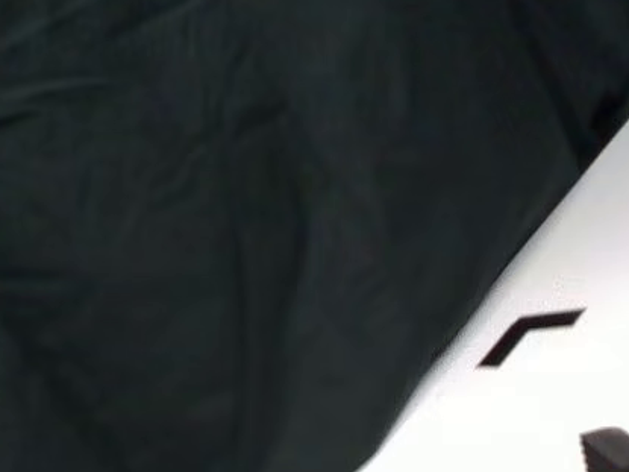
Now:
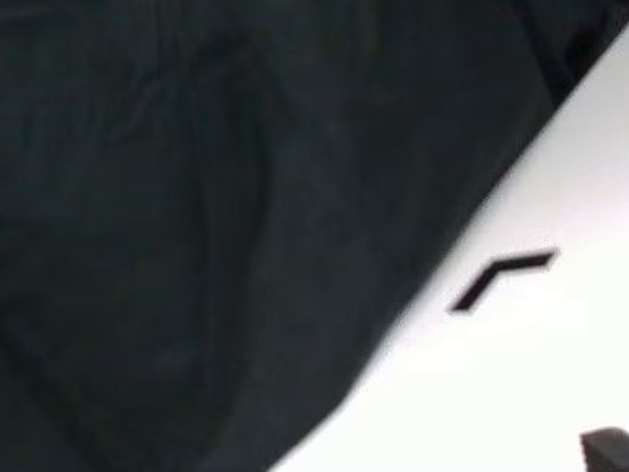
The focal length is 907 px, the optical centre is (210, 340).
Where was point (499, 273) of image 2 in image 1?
[526, 331]
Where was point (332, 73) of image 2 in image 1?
[367, 137]
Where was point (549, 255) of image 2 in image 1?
[576, 314]
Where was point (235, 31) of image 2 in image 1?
[276, 98]
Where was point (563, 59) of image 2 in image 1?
[587, 125]
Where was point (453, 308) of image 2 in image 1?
[481, 364]
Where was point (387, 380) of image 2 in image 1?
[418, 430]
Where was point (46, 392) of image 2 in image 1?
[92, 435]
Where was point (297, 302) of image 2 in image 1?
[332, 353]
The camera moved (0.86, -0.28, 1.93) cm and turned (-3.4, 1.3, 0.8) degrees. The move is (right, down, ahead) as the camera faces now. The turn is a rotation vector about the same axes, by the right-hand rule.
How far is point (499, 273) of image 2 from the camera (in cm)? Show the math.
Match in image 1: (526, 331)
Lens distortion: small
Corrected for the turn = (526, 331) rotated by (3.4, -1.3, -0.8) degrees = (503, 273)
Parallax in x = 503 - 499 = 4 px, too small to triangulate
Depth ≈ 47.5 cm
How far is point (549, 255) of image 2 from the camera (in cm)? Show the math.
Match in image 1: (576, 314)
Lens distortion: small
Corrected for the turn = (576, 314) rotated by (3.4, -1.3, -0.8) degrees = (553, 255)
Parallax in x = 553 - 549 = 4 px, too small to triangulate
Depth ≈ 46.1 cm
